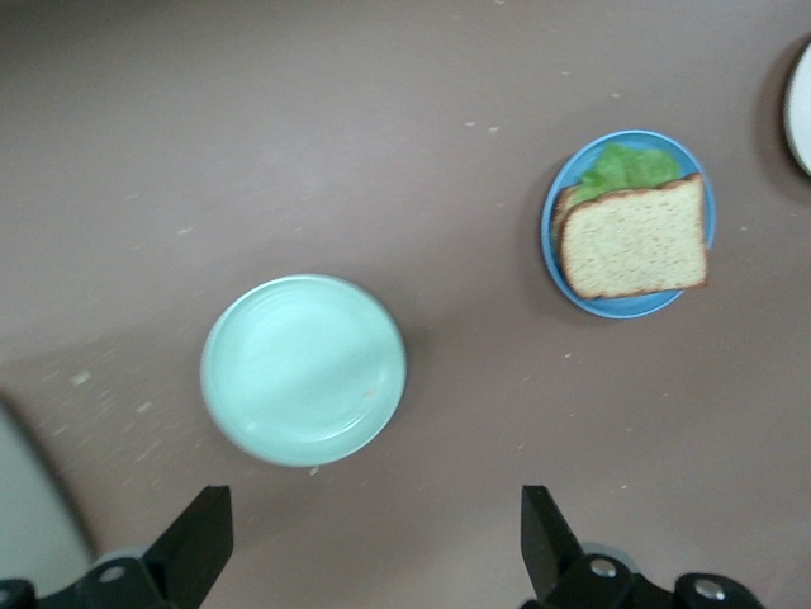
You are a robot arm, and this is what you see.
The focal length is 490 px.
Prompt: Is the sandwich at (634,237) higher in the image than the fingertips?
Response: Yes

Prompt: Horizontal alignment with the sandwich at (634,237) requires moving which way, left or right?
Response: Right

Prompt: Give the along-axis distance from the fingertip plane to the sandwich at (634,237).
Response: Roughly 34.3 cm

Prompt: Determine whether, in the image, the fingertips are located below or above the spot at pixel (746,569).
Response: Above

